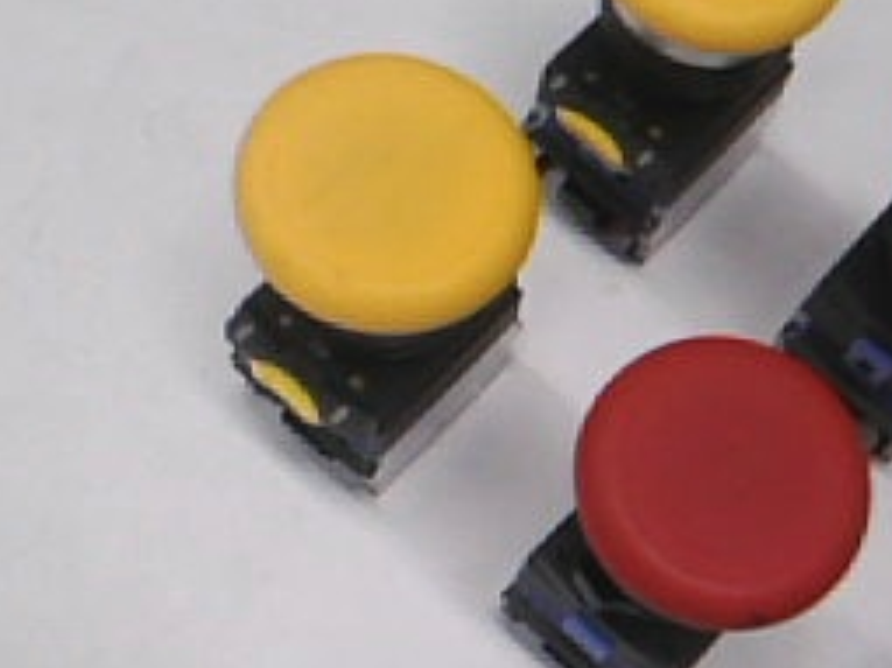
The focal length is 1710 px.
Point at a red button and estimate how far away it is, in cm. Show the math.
Position in the image: (718, 456)
Opposite edges: (578, 482), (869, 482)
Apparent size = 869 - 578 = 291 px
Physical size ~ 3.7 cm
Distance = focal length * physical size / apparent size = 1710 * 3.7 / 291 = 21.7 cm
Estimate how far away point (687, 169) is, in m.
0.27
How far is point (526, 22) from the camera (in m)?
0.31
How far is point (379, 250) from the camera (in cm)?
21.3
